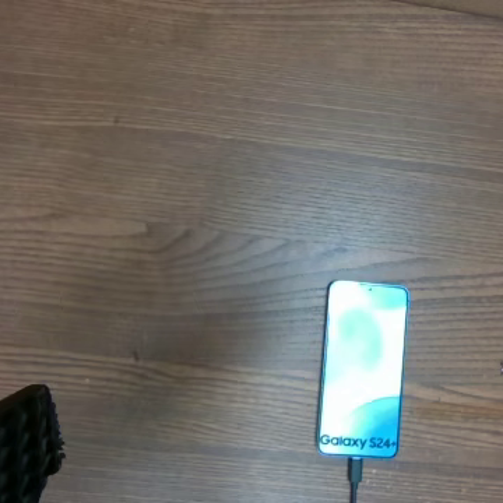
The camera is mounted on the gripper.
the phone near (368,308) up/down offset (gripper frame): down by 0.159 m
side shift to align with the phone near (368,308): right by 0.078 m
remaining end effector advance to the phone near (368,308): 0.285 m
